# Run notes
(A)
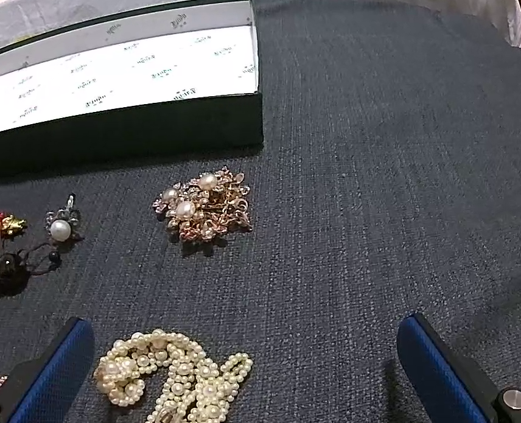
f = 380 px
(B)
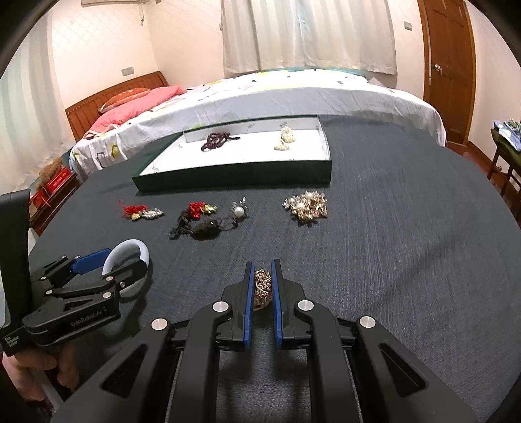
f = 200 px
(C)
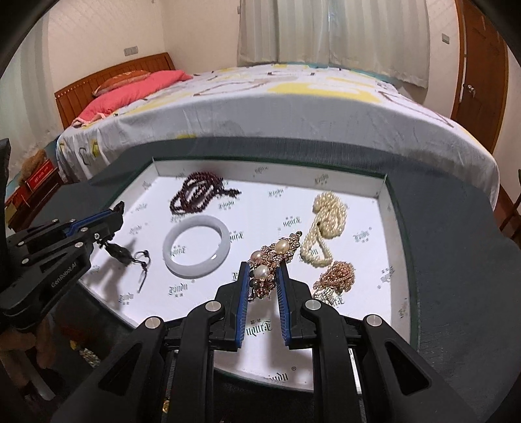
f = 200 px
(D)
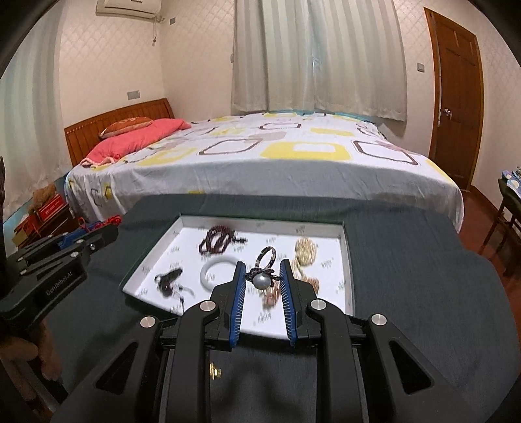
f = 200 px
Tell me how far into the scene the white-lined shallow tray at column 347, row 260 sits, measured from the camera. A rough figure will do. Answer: Approximately 266 millimetres.
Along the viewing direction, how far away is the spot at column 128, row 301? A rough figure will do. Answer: 250 millimetres, roughly.
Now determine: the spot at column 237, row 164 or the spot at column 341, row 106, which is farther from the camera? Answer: It's the spot at column 341, row 106.
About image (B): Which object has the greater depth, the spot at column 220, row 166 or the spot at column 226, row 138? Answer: The spot at column 226, row 138 is further away.
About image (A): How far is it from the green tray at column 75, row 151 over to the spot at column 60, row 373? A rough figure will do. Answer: Around 160 millimetres.
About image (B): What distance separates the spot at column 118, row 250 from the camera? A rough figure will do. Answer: 184 millimetres or so.
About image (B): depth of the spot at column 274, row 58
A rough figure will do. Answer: About 1405 millimetres.
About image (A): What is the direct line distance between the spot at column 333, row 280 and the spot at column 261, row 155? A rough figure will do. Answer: approx 89 millimetres
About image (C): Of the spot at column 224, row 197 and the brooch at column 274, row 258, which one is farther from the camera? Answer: I'd go with the spot at column 224, row 197.
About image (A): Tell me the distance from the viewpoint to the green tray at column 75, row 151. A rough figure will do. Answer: 207 millimetres from the camera.
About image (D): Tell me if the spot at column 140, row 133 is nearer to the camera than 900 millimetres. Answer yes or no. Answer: No
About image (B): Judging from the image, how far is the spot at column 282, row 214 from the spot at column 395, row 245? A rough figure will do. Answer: Just about 125 millimetres.
